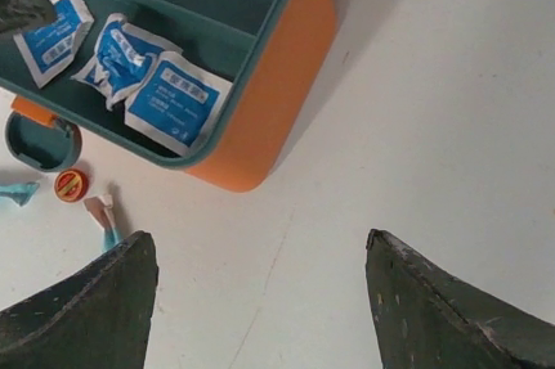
Relative to the packet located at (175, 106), is the gripper on the right or the left in this photo?
A. right
B. left
-> A. right
gripper goes 18 centimeters forward, fingertips past the packet?
A. No
B. Yes
-> B. Yes
